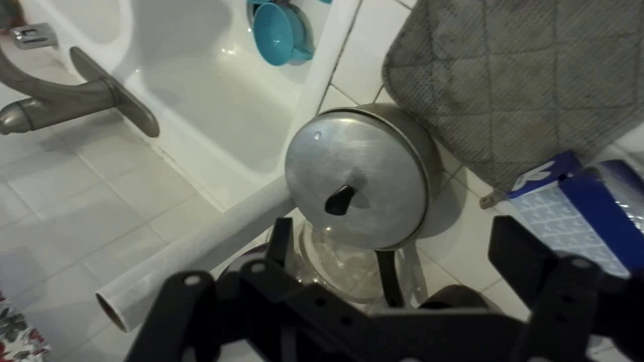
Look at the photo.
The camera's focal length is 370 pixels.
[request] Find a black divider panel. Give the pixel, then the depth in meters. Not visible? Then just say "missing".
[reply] missing
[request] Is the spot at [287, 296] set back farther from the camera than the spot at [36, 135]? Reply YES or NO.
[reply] NO
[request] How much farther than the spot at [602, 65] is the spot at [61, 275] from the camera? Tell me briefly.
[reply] The difference in camera distance, the spot at [61, 275] minus the spot at [602, 65], is 0.279 m.
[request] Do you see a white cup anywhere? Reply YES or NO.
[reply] NO
